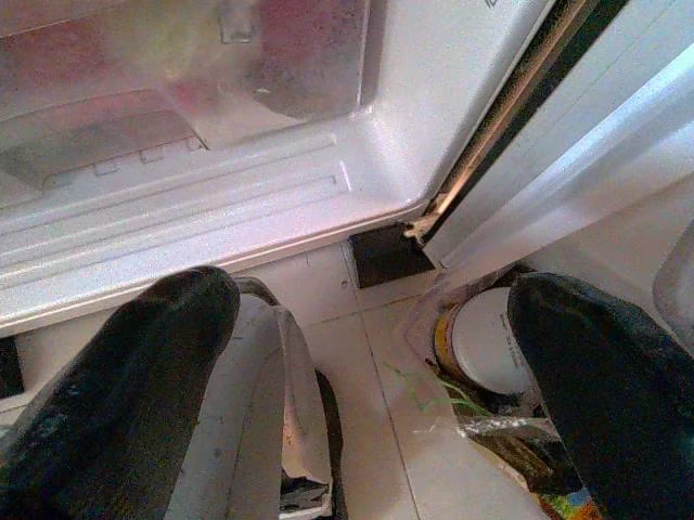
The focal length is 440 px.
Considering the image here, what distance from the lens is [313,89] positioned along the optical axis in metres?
0.40

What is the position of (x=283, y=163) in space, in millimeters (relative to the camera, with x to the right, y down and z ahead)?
(-60, -91, 445)

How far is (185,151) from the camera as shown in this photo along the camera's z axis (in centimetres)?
44.4

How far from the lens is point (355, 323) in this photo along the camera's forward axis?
56.2cm

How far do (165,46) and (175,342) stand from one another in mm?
294

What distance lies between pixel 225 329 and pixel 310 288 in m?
0.45

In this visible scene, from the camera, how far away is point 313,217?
441mm

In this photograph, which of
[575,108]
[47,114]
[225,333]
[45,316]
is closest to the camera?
[225,333]

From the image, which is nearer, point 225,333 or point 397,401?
point 225,333

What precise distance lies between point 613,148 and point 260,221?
1.102ft

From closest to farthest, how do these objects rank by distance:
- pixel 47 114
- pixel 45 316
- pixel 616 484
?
pixel 616 484 → pixel 47 114 → pixel 45 316

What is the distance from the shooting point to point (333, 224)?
441 millimetres

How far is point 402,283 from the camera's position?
0.55 m

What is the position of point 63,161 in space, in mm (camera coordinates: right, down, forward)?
(-270, -87, 424)

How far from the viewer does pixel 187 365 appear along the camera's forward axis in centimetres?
7.8

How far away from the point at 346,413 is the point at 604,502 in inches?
20.53

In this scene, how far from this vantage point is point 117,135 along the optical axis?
40.6 centimetres

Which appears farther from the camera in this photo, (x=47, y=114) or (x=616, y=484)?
(x=47, y=114)

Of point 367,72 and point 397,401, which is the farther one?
point 397,401

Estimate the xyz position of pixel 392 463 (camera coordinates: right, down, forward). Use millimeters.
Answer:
(62, 267, 552)

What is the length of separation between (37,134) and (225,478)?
0.39 meters

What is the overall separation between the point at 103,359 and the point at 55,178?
0.47 meters

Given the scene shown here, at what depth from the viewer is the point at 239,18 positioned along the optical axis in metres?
0.29
